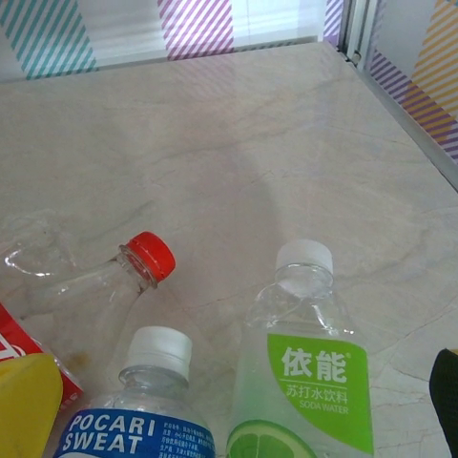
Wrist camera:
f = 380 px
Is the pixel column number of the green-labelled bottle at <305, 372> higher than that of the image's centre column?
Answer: yes
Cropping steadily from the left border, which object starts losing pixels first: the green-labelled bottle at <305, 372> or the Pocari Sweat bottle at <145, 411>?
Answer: the Pocari Sweat bottle
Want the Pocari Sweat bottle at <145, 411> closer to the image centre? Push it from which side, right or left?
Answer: left
